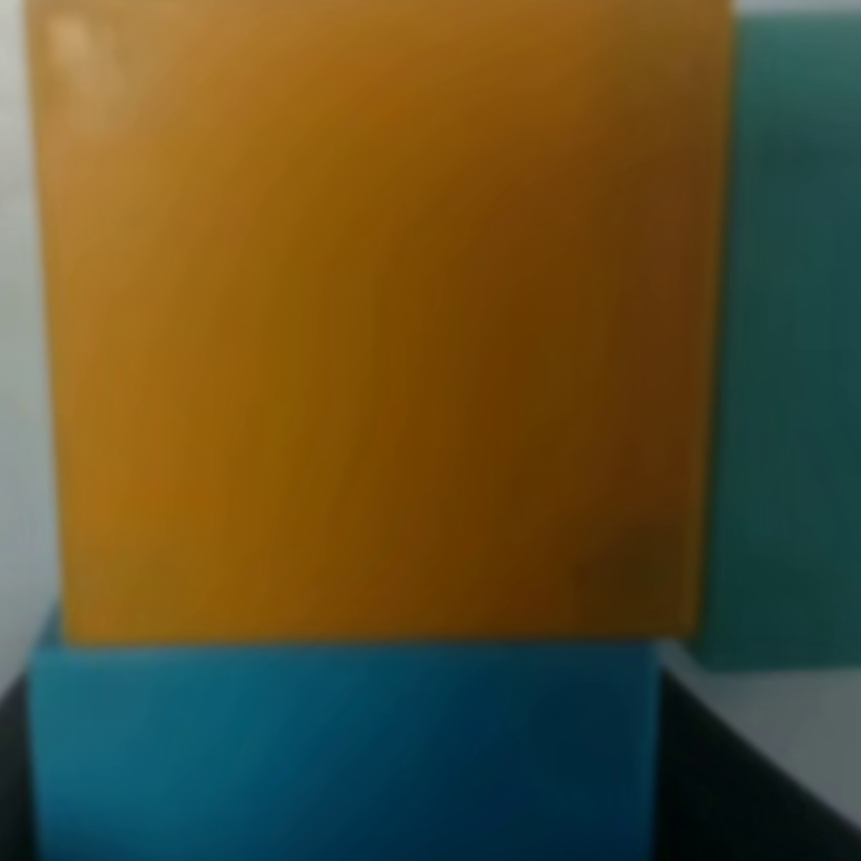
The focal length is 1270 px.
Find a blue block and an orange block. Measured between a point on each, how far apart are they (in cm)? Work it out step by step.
Blue block: at (466, 757), depth: about 9.2 cm
Orange block: at (382, 239), depth: about 8.4 cm
Offset across the image: about 3.7 cm
Depth offset = 9.2 - 8.4 = 0.8 cm
Straight-line distance = sqrt(offset across the image^2 + depth offset^2) = sqrt(3.7^2 + 0.8^2) = 3.8 cm
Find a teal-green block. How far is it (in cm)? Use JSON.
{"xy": [824, 235], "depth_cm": 8.6}
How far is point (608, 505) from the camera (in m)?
0.088
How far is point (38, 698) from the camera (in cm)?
9.2
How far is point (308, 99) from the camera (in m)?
0.082
